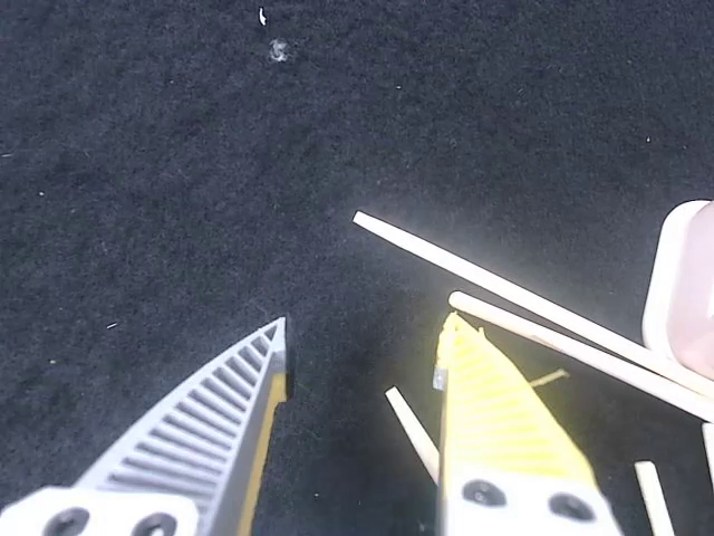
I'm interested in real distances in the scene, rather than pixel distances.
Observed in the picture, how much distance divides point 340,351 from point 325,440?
28 millimetres

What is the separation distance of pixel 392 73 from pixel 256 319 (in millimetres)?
112

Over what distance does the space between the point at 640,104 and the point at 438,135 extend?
0.087 metres

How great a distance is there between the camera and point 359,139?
19.3 cm

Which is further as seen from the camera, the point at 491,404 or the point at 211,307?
the point at 211,307

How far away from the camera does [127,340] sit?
0.530ft

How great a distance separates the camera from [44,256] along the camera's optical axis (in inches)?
6.56

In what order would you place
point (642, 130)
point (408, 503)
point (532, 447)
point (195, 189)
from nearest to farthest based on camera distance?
point (532, 447) → point (408, 503) → point (195, 189) → point (642, 130)

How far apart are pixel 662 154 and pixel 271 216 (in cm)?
15.6

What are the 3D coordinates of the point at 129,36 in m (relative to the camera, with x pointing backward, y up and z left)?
(-0.194, 0.086, 0.082)

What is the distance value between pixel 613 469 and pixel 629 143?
123mm

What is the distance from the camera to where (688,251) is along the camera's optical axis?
177 millimetres

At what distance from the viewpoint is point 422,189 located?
189 mm

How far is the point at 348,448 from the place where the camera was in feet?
0.523

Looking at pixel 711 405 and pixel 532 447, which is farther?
pixel 711 405

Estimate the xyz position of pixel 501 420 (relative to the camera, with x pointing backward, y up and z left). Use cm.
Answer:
(-9.4, -2.9, -2.9)

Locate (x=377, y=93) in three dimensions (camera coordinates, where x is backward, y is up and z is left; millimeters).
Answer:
(-200, 66, -13)

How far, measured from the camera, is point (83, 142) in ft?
0.589

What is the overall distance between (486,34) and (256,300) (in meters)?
0.147

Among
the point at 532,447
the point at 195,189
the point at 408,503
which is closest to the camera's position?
the point at 532,447

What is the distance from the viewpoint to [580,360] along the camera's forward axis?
17.3 cm

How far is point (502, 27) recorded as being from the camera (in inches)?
8.50

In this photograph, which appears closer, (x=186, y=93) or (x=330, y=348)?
(x=330, y=348)
